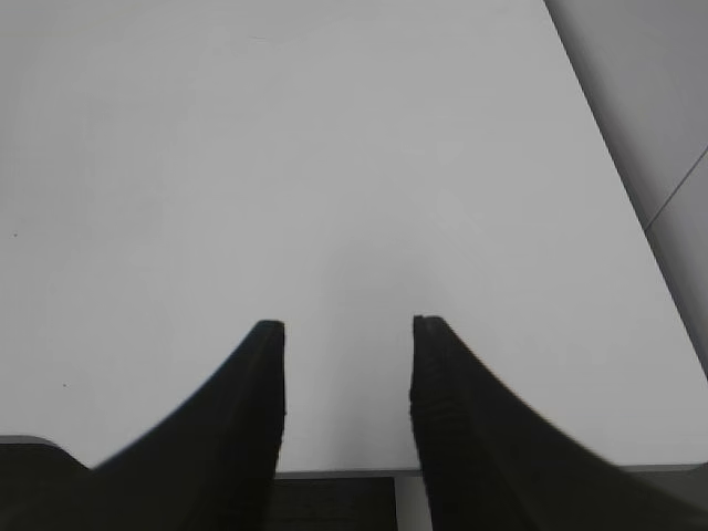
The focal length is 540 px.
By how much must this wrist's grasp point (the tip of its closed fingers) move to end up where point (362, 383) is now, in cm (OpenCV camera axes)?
(0.5, 6.7, 24.4)

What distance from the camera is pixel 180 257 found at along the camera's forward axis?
16.27 inches

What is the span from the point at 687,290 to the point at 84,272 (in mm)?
458

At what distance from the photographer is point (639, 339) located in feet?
1.303

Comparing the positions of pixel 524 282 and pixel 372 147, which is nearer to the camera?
pixel 524 282

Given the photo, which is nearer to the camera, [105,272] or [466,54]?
[105,272]

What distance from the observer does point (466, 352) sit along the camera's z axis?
0.330 feet

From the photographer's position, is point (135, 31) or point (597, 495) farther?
point (135, 31)

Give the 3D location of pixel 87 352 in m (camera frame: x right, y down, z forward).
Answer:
(-0.180, 0.072, 0.366)

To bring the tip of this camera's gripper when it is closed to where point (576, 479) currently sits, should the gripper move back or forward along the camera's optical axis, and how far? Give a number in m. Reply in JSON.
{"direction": "back", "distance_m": 0.057}

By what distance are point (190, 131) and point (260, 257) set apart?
153 mm

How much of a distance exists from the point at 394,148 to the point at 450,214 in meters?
0.086

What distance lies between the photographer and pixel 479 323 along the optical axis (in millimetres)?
397

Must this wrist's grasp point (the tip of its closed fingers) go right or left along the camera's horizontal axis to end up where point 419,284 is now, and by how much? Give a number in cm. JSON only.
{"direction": "right", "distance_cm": 4.9}

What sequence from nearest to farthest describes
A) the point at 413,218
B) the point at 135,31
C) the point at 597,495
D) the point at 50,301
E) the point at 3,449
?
the point at 597,495 → the point at 3,449 → the point at 50,301 → the point at 413,218 → the point at 135,31

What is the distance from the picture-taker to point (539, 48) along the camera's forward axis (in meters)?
0.593

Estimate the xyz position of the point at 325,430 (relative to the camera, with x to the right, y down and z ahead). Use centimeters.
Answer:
(-2.0, 11.8, 34.7)

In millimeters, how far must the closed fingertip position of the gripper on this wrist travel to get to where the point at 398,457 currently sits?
245

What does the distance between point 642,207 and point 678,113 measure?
84mm

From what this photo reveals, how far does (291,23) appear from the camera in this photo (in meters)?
0.588

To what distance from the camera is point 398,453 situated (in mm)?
342

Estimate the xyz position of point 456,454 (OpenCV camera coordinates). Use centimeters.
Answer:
(1.5, 3.1, 8.2)

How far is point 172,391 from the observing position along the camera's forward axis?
355 millimetres

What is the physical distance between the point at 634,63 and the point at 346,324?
36.7cm

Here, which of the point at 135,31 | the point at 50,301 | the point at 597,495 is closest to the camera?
the point at 597,495

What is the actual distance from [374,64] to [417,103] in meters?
0.070

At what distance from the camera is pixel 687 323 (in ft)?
1.389
